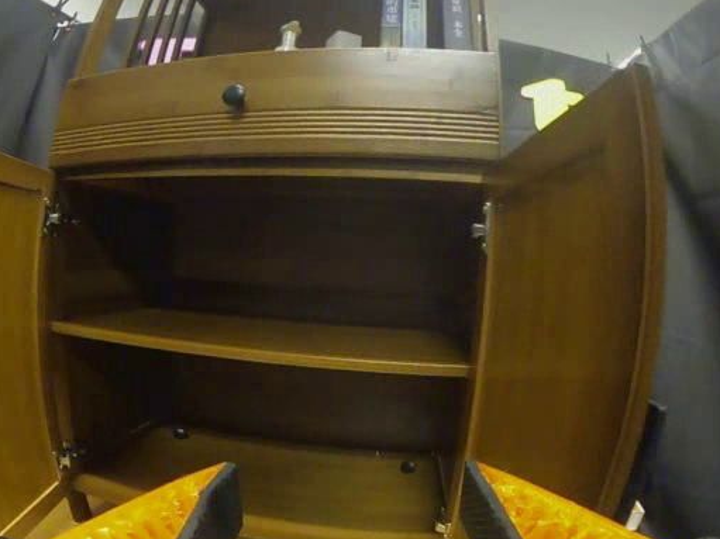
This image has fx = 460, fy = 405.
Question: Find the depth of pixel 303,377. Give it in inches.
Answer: 32

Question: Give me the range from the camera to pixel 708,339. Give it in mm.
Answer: 772

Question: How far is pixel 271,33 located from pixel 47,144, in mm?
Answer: 709

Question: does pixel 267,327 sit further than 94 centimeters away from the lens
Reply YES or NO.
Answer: NO

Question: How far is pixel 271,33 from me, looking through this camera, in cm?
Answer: 84

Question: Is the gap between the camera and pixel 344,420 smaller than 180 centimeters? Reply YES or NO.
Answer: YES

